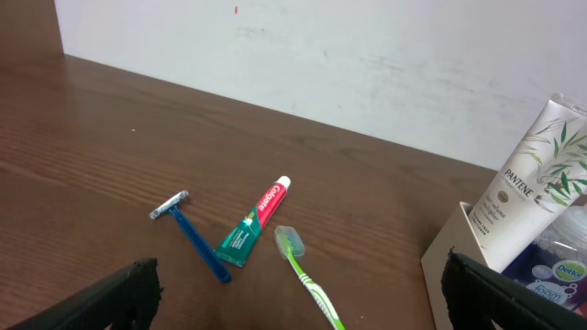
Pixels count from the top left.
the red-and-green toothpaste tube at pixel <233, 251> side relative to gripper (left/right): Left
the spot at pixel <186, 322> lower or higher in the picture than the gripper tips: Lower
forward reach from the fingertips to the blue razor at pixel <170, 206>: 20.2 centimeters
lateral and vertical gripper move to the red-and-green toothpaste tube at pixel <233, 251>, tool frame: Left by 6.1 centimeters; down by 13.2 centimeters
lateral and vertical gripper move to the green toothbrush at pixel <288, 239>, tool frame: Left by 0.8 centimeters; down by 14.0 centimeters
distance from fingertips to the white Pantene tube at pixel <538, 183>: 22.5 centimeters
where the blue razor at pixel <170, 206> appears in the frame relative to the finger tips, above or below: Above
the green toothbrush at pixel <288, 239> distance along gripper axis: 18.1 centimeters
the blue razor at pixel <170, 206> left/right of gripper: Left
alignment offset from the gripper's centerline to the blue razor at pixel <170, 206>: Left by 13.8 centimeters; down by 11.2 centimeters
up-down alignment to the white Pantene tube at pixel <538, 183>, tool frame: Down by 3.8 centimeters
